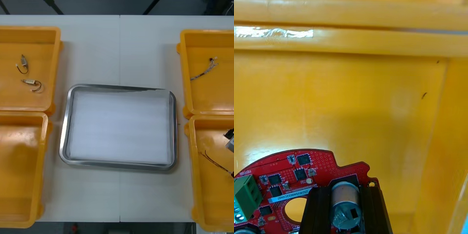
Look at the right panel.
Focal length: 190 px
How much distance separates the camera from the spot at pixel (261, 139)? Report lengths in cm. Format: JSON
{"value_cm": 22.0}
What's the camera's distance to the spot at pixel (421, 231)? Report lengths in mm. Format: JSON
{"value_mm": 265}
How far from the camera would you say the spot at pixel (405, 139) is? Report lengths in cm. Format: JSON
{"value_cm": 23.1}
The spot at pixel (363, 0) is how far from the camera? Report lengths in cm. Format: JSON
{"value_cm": 10.9}
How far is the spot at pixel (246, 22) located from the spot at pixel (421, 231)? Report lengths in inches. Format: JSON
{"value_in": 12.0}
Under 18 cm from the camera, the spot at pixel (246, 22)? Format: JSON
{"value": true}
